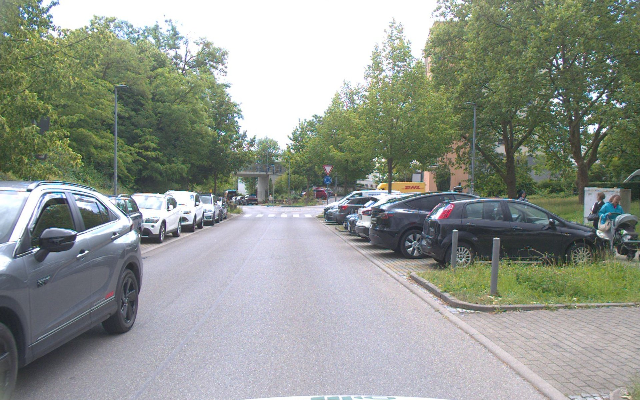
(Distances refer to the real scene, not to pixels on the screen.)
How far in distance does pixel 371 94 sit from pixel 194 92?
1663 centimetres

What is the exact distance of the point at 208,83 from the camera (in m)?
36.8

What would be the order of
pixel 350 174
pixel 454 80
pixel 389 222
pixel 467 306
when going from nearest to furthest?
pixel 467 306, pixel 389 222, pixel 350 174, pixel 454 80

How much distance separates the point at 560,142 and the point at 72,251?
41220mm

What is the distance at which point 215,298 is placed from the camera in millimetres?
8288

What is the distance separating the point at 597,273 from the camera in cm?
886

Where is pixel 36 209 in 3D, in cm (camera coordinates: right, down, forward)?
(-339, 15, 632)

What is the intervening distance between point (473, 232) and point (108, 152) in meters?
24.3

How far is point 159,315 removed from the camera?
7.03m

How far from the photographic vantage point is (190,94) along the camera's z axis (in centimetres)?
3628

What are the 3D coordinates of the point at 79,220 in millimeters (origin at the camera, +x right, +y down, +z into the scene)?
(-2517, 232, 5502)

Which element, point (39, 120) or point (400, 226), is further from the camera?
point (400, 226)

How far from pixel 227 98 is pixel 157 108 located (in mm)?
6005

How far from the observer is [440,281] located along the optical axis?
30.1 feet

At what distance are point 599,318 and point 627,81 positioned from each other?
23.9m

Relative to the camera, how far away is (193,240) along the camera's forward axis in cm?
2009

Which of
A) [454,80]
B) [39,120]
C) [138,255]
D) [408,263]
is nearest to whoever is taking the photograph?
[138,255]

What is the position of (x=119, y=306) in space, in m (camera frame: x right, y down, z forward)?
(-2.22, 1.13, 5.79)

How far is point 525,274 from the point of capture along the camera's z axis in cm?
828

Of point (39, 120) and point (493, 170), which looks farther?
point (493, 170)

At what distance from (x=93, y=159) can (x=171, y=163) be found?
327 inches

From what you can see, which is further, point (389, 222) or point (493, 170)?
point (493, 170)

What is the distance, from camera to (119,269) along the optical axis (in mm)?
5711
